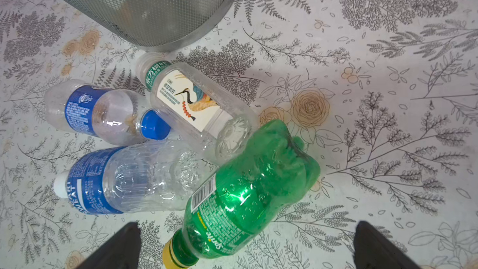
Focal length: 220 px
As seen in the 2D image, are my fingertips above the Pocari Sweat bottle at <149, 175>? No.
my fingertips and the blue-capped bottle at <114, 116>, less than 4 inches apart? No.
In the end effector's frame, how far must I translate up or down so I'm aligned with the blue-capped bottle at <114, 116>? Down 1.0 inches.
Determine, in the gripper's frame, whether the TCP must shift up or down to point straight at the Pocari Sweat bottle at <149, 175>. Down.
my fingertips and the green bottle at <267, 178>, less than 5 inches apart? Yes.
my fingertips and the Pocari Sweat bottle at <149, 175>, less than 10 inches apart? Yes.
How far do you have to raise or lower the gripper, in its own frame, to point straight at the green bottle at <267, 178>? Down 1.0 inches.
